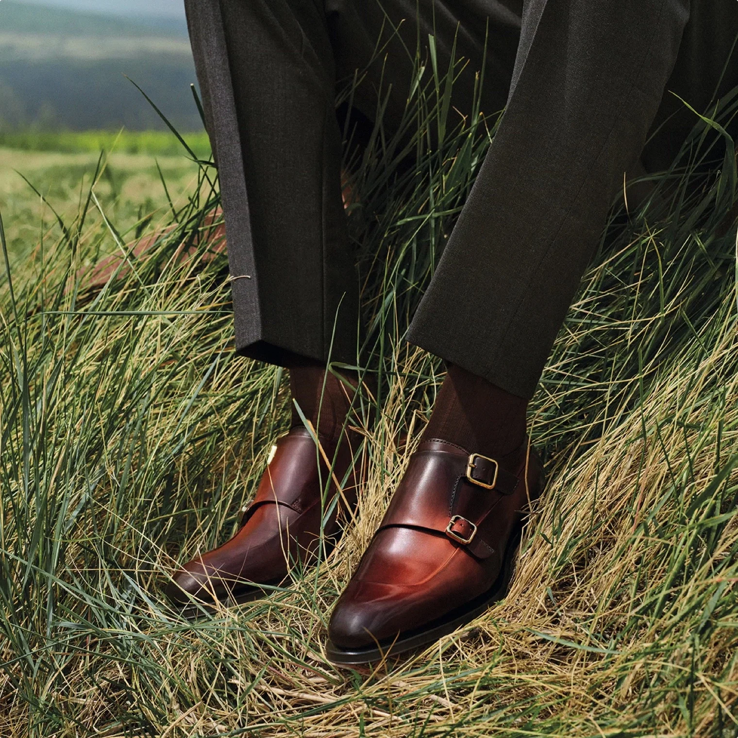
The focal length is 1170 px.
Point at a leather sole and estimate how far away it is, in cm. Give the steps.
Position in the image: (436, 625)
Endpoints: (340, 666), (514, 567)
Size in the image = sqrt((514 - 340)^2 + (666 - 567)^2) = 200 px
Actual size ≈ 17.2 cm
Distance = focal length * actual size / size in the image = 1170 * 17.2 / 200 = 100.6 cm
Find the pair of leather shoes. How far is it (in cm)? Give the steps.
Position in the image: (403, 555)
Endpoints: (176, 576), (521, 525)
Size in the image = sqrt((521 - 176)^2 + (576 - 525)^2) = 349 px
Actual size ≈ 31.4 cm
Distance = focal length * actual size / size in the image = 1170 * 31.4 / 349 = 105.3 cm
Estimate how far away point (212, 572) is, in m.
1.103
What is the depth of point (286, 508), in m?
1.143
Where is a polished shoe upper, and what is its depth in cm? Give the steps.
Position in the image: (435, 542)
Endpoints: (343, 648), (525, 443)
Size in the image = sqrt((525 - 343)^2 + (648 - 443)^2) = 274 px
Actual size ≈ 24.3 cm
Distance = focal length * actual size / size in the image = 1170 * 24.3 / 274 = 103.8 cm
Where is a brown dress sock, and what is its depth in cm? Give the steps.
Position in the image: (477, 414)
Endpoints: (436, 398), (525, 435)
Size in the image = sqrt((525 - 436)^2 + (435 - 398)^2) = 96 px
Actual size ≈ 8.7 cm
Distance = focal length * actual size / size in the image = 1170 * 8.7 / 96 = 106.0 cm
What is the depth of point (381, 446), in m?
1.181
